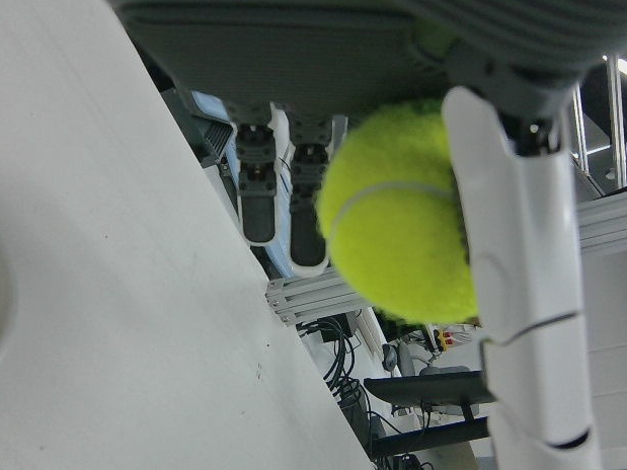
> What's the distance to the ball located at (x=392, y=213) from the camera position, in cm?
roughly 9.7 centimetres
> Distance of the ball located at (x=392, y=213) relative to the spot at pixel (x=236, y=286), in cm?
roughly 50.4 centimetres
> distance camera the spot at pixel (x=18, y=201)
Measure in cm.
roughly 32.6 centimetres
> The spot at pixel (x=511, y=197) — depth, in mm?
roughly 76 millimetres
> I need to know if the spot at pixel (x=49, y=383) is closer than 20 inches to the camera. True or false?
true
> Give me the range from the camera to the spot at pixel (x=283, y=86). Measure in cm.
roughly 9.1 centimetres
